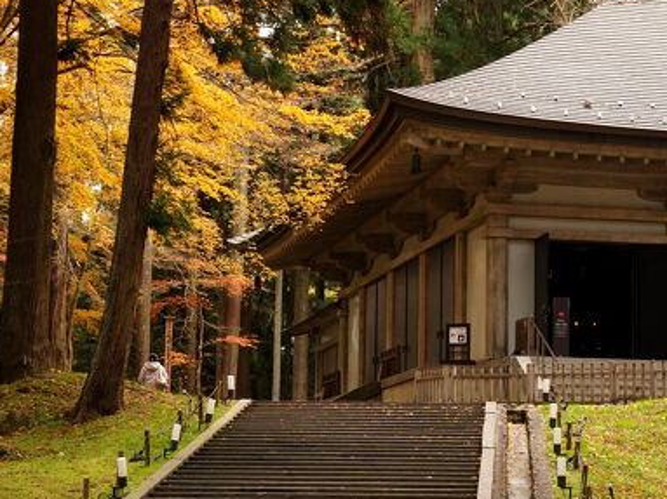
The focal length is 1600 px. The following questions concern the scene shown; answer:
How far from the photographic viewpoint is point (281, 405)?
2227 cm

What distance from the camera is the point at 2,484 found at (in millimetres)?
17257

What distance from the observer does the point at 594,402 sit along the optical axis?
75.3 ft

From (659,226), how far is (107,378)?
958 cm

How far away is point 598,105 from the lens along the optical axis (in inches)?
987

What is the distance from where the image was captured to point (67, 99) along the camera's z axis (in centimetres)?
2654

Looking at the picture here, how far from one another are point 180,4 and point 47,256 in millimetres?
6382

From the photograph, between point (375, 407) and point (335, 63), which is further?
point (335, 63)

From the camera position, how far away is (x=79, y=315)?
41269 mm

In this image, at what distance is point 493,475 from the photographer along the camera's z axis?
16.7m

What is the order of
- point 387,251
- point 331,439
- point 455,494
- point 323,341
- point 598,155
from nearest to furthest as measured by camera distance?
point 455,494 < point 331,439 < point 598,155 < point 387,251 < point 323,341

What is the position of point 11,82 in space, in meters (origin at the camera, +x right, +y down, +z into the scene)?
(-5.33, -2.77, 26.81)

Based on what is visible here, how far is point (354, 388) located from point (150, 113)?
1687 cm

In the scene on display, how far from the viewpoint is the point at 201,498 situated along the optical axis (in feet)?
54.4

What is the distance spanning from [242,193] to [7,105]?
840 centimetres

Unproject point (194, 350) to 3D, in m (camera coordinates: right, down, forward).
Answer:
(-3.55, 2.58, 41.23)

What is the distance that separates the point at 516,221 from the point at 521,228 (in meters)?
0.14

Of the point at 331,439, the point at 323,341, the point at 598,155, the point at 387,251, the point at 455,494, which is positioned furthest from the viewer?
the point at 323,341

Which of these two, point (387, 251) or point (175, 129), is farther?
point (387, 251)

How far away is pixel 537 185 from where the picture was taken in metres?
25.3

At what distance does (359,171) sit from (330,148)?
8493 millimetres

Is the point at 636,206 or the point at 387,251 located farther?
the point at 387,251

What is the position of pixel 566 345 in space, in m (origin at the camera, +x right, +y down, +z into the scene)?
(3.67, 1.51, 25.15)
